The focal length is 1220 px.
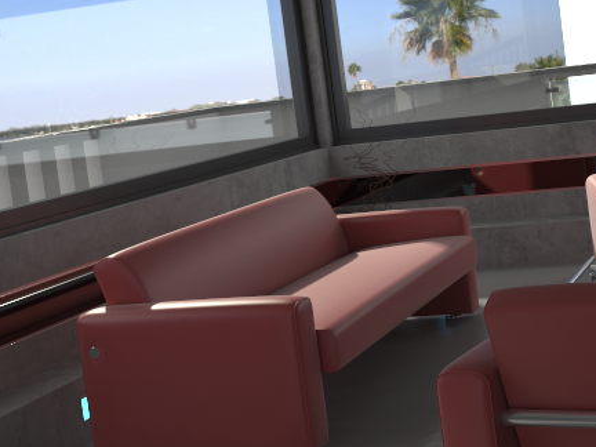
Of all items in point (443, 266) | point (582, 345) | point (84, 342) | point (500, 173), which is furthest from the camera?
point (500, 173)

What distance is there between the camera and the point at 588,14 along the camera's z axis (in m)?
8.79

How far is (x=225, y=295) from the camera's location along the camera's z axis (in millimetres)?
5972

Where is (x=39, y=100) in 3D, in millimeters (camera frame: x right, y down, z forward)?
(-1328, -644, 6498)

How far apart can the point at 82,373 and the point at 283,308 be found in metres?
1.40

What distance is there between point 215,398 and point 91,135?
2284 mm

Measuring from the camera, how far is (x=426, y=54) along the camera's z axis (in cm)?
933

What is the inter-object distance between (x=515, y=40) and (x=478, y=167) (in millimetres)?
999

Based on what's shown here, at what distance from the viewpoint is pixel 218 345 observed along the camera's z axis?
16.7 feet

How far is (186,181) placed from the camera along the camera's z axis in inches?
303

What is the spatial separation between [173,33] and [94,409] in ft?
10.2

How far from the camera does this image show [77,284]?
6449mm

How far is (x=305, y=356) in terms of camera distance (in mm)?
4995

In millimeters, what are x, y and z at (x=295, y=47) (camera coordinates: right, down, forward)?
(-16, -1355, 9426)

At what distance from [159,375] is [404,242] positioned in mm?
2388

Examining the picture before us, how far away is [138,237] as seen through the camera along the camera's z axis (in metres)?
7.00

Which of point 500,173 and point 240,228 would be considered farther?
point 500,173

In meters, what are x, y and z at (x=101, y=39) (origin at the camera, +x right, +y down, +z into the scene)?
(-1.11, -1.05, 7.06)

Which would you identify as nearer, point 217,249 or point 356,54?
point 217,249

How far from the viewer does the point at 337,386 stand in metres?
6.17

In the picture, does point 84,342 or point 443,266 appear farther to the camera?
point 443,266

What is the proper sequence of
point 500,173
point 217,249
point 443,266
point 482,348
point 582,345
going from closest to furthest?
point 582,345
point 482,348
point 217,249
point 443,266
point 500,173

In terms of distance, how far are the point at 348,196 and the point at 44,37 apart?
3551 millimetres
